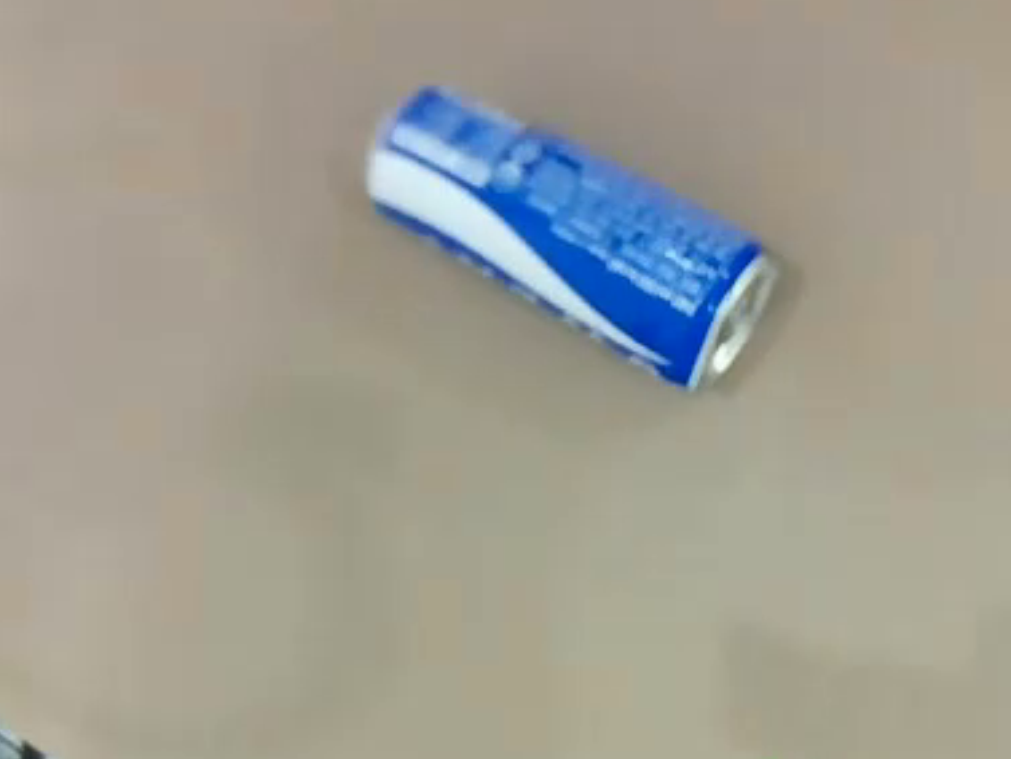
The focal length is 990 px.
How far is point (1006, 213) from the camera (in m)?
0.287
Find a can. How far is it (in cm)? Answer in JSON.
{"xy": [631, 264], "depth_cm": 28.6}
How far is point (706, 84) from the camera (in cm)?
31.9
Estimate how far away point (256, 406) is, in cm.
39.8
